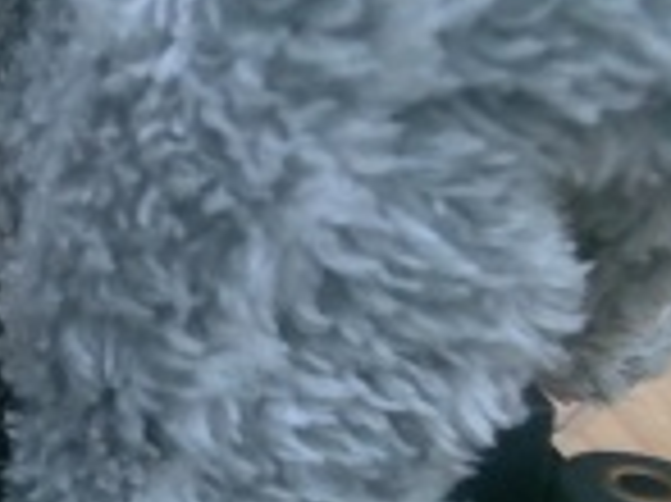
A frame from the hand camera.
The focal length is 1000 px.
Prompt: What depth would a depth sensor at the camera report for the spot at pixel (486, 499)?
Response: 80 millimeters

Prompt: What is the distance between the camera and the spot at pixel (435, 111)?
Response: 67 millimeters

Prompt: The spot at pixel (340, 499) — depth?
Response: 70 millimeters

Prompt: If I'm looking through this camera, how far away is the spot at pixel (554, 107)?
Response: 68 millimeters

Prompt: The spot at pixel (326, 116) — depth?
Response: 65 millimeters

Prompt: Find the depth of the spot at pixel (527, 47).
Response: 66 millimeters

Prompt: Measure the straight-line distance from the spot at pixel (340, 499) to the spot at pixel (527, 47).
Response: 32 millimeters

